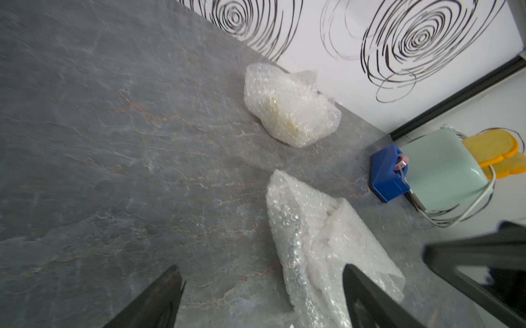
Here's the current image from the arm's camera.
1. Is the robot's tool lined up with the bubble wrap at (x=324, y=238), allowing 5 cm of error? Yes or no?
no
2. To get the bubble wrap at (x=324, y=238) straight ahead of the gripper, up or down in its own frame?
It's down in the gripper's frame.
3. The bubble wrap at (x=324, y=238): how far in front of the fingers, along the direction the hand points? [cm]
About 8.6 cm along the axis.
